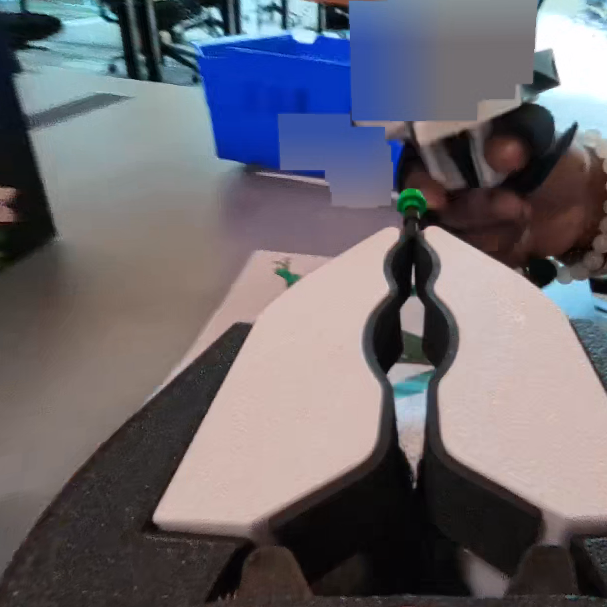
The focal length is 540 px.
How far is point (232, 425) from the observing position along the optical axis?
0.266 ft

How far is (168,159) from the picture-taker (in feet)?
1.833

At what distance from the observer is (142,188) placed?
1.636 feet

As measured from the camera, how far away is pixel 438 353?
0.331 ft

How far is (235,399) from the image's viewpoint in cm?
8.5

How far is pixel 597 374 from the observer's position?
0.253 ft

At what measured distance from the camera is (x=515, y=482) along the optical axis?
0.066 m

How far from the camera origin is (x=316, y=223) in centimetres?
43.9

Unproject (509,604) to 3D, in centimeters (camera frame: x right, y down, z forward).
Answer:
(2.0, 2.9, 5.2)

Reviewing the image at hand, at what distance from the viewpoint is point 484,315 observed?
92 millimetres
